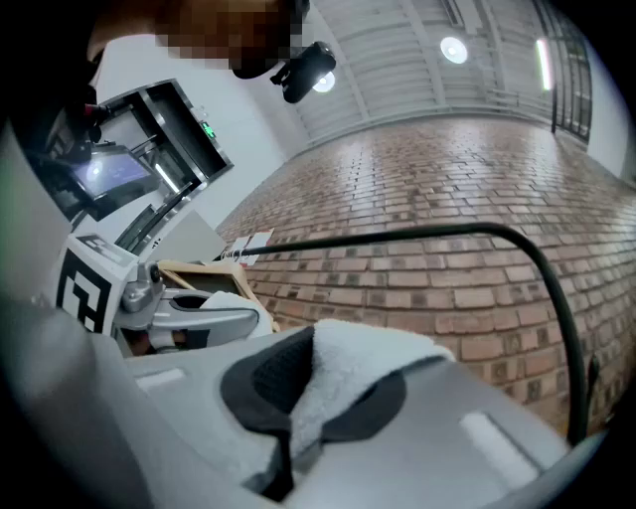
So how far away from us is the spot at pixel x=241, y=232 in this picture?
It's roughly 119.8 centimeters from the lens.
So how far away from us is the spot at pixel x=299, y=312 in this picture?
It's roughly 46.7 centimeters from the lens.
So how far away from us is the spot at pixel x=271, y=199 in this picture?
It's roughly 147.6 centimeters from the lens.
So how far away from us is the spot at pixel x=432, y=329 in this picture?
It's roughly 28.0 centimeters from the lens.
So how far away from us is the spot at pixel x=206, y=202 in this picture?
It's roughly 180.5 centimeters from the lens.
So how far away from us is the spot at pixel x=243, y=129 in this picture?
It's roughly 231.9 centimeters from the lens.
